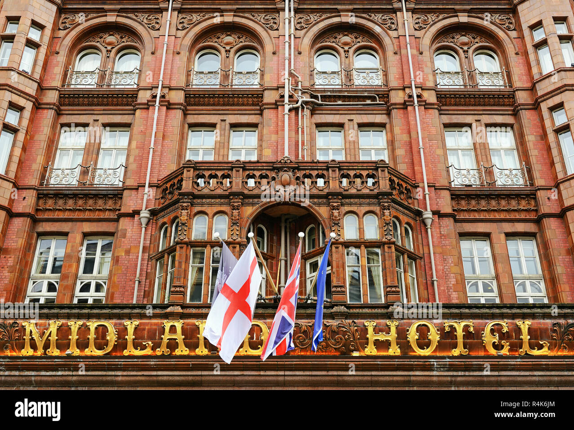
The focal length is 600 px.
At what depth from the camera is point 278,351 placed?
15218mm

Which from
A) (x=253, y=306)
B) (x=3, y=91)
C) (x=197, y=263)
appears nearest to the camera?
(x=253, y=306)

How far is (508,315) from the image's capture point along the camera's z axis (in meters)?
17.1

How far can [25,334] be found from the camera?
17037mm

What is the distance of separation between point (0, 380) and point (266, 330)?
24.0 ft

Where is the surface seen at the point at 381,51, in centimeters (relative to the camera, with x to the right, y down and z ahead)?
(411, -712, 2611)

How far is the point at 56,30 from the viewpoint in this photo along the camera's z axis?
2634 centimetres

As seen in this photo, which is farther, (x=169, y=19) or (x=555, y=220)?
(x=169, y=19)

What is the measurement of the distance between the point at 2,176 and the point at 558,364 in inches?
761

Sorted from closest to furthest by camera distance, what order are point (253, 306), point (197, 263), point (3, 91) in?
point (253, 306) < point (197, 263) < point (3, 91)

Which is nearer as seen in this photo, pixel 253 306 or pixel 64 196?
pixel 253 306

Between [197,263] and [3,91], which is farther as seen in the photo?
[3,91]

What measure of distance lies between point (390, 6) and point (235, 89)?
8162 mm

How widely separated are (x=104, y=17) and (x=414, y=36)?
44.9 feet

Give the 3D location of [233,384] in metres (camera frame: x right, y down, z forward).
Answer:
(-1.42, 4.53, 15.99)

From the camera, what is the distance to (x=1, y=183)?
71.3 feet

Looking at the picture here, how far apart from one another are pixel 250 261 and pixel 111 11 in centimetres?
1635

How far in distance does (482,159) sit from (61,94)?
1714 cm

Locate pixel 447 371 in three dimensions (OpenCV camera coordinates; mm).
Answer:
(4287, 4185, 16061)

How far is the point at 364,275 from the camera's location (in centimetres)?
1877

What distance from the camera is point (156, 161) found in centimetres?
2275

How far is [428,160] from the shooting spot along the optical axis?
2280 cm

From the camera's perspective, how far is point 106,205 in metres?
22.2
